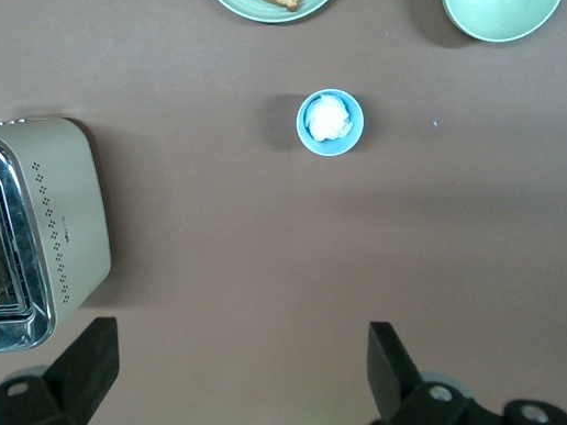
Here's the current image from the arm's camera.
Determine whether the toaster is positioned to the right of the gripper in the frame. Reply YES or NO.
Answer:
NO.
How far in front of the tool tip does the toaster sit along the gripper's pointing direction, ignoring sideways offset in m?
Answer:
0.281 meters.
